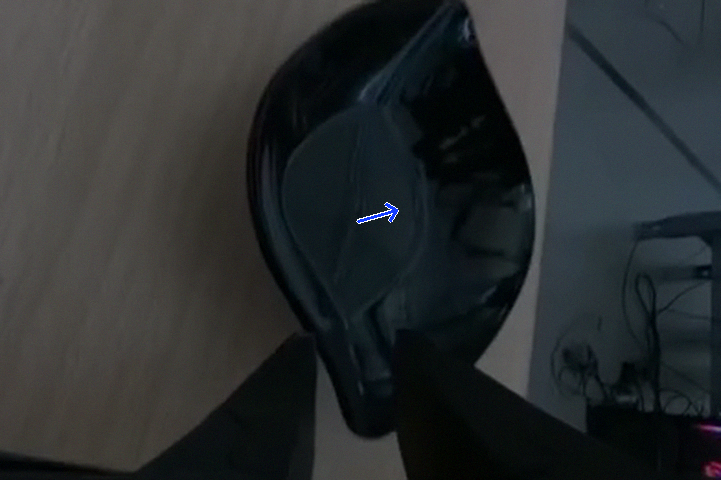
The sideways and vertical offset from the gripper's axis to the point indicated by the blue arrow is 13 mm right and 18 mm up.
